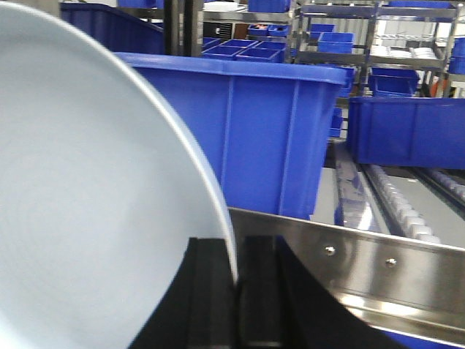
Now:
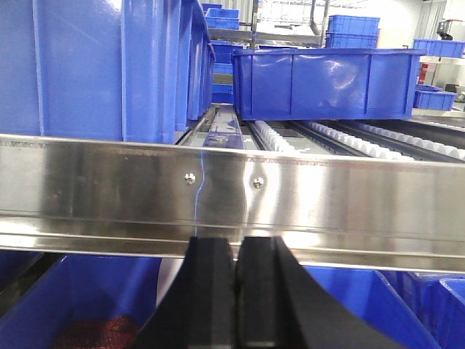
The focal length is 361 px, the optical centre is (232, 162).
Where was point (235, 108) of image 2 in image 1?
[351, 151]
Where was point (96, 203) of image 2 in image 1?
hidden
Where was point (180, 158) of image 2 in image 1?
[323, 233]
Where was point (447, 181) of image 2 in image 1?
out of view
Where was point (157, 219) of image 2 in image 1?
hidden
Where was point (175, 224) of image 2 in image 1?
hidden
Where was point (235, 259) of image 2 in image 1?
on the gripper
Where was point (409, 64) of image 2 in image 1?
out of view
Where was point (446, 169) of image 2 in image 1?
out of view
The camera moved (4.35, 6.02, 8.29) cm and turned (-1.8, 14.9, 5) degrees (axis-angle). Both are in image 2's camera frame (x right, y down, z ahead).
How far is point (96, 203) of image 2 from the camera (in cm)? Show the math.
In image 1: hidden, so can't triangulate
Depth by eye ≈ 30.9 cm
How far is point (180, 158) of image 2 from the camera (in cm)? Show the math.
In image 1: (323, 233)
Lens distortion: small
Corrected for the turn = (323, 233) rotated by (1.8, -14.9, -5) degrees = (232, 215)
Disparity in y = 215 - 158 = 57 px
Pixels from centre = 215 - 162 = 53 px
Depth = (focal length · move down - pixels from centre · move ahead) / disparity = (361 · 6.02 - 53 · 8.29) / 57 = (2173.22 - 439.37) / 57 = 1733.85 / 57 = 30.4 cm
